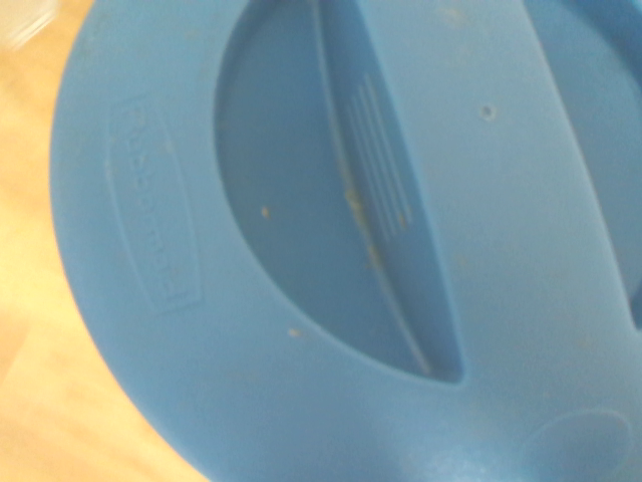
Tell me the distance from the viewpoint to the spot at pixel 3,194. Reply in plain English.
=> That's 36.6 cm.
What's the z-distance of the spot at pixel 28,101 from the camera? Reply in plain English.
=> Somewhere near 37.1 cm.
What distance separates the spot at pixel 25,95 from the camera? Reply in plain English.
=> Roughly 37.1 cm.
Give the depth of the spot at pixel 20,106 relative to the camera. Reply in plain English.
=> Estimated at 37.0 cm.
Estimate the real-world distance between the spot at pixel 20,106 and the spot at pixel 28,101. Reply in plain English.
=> It comes to 0.6 cm.
